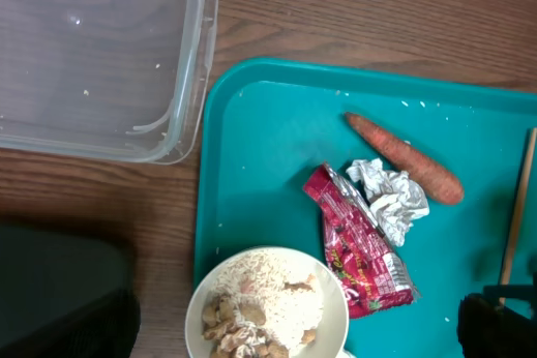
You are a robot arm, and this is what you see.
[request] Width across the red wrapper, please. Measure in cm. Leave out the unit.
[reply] 4.8
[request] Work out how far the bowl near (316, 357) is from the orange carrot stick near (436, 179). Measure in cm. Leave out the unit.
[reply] 17.4
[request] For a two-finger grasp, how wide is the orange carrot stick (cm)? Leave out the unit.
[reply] 2.1
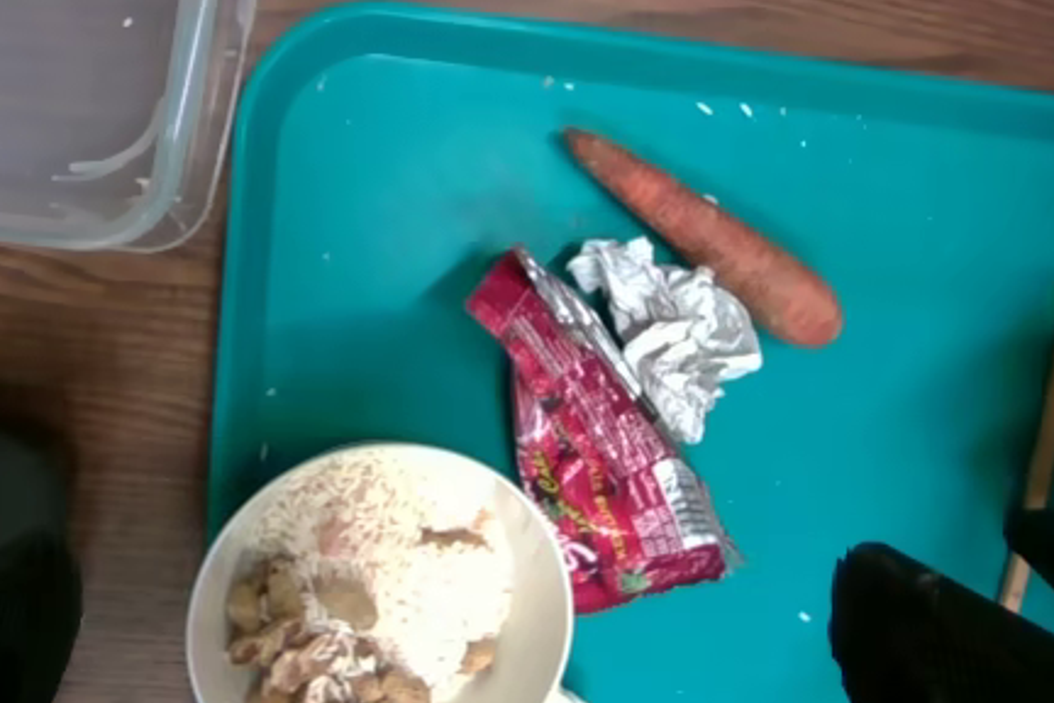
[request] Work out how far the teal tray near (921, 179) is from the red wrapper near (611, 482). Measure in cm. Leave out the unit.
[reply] 18.2
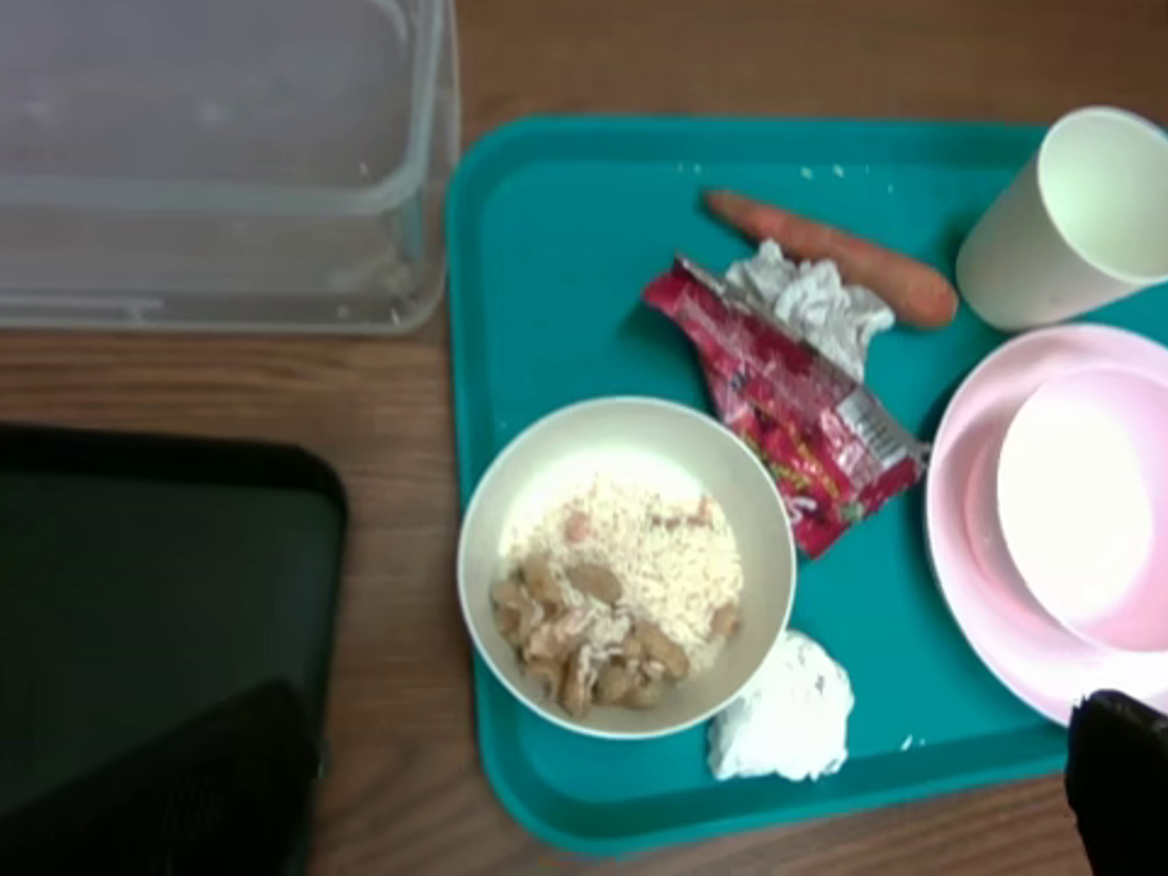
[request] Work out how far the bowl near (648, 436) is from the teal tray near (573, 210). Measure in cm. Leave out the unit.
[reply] 12.0
